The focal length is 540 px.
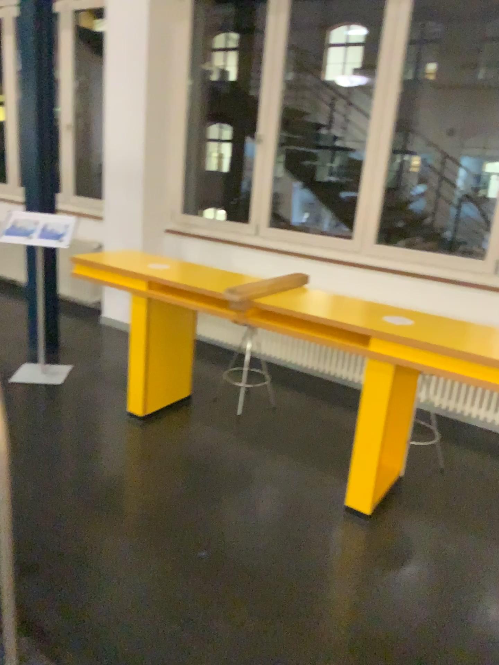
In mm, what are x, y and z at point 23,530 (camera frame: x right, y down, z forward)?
(-912, 830, 2203)

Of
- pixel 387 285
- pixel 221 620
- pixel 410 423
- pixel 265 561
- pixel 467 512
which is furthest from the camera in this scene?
pixel 387 285

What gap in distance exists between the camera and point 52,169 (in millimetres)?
3838

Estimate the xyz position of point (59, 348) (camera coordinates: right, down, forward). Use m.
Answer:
(-1.45, 0.18, 4.18)

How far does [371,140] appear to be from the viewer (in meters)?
3.66

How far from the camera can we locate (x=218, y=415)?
3348mm

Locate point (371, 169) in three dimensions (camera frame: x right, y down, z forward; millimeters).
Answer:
(838, -1065, 3701)

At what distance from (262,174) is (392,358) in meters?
2.39

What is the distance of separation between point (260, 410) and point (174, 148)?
239cm

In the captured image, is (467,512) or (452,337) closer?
(452,337)

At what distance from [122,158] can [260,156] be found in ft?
3.80

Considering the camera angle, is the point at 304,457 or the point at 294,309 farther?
the point at 304,457

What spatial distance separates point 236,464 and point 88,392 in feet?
4.01

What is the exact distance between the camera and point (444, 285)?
3576 millimetres

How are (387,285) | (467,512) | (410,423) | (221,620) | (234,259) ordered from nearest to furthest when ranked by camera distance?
(221,620) < (467,512) < (410,423) < (387,285) < (234,259)

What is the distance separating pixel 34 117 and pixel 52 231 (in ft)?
3.14

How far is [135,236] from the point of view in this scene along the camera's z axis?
4605 mm

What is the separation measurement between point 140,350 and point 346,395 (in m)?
1.53

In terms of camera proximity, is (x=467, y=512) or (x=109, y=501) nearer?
(x=109, y=501)

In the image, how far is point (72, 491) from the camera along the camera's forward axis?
2.47m

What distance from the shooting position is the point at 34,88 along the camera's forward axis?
3.66 metres

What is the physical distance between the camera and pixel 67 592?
1908 millimetres

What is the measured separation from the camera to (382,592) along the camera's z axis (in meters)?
2.04
